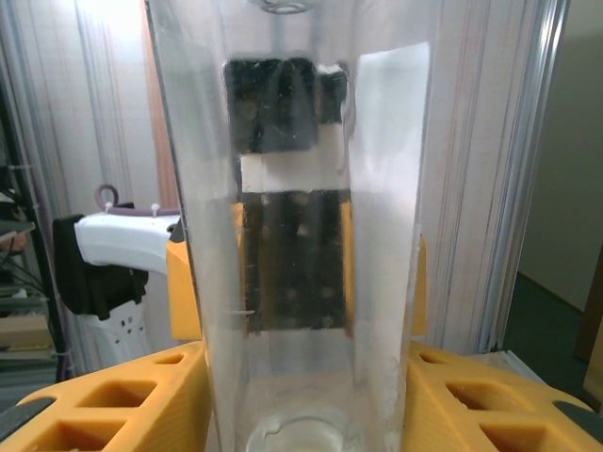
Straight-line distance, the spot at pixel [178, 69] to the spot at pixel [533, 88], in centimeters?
~91 centimeters
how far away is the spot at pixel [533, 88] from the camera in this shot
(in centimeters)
About 77 centimeters.
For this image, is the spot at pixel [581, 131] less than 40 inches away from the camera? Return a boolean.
False
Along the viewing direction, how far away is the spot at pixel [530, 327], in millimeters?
I'd say 2325 millimeters.
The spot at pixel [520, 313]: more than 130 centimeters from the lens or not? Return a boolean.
True
